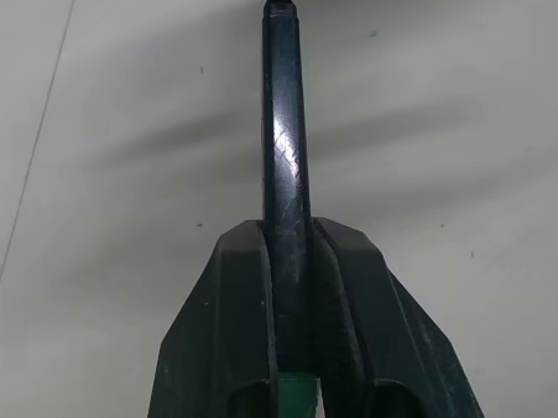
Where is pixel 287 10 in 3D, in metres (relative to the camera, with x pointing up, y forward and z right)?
(0.045, 0.109, 0.002)

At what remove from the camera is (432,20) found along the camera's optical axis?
21.4 centimetres

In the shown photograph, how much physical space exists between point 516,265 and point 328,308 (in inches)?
4.02

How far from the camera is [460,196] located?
172mm

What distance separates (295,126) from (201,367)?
0.178 ft

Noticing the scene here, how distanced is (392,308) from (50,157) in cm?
23.9

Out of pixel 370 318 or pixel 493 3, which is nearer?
pixel 370 318

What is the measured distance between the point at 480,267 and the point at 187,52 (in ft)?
0.60

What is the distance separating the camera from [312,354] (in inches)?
3.23

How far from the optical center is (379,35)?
0.721 feet

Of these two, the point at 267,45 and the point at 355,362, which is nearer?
the point at 355,362

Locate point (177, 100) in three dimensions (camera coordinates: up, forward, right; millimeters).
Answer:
(55, 245, -52)

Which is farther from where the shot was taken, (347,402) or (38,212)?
(38,212)

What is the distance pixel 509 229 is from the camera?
0.530ft

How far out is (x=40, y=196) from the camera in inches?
9.64

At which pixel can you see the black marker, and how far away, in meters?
[285,146], 0.098 meters

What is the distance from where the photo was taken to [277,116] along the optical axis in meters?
0.10

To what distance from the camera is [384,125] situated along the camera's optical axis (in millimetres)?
196
